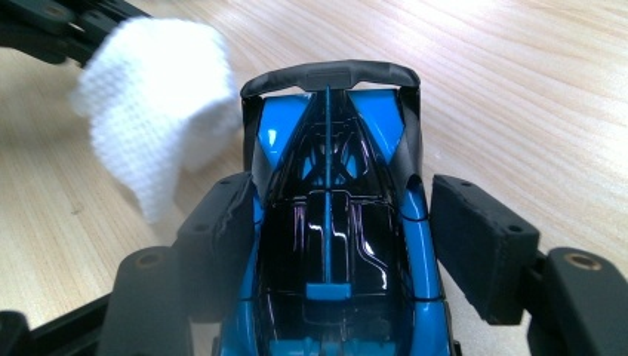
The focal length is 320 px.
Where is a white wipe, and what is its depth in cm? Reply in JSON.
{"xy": [156, 94], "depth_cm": 10.8}
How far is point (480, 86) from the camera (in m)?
0.157
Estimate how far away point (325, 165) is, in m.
0.100
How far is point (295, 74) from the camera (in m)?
0.125
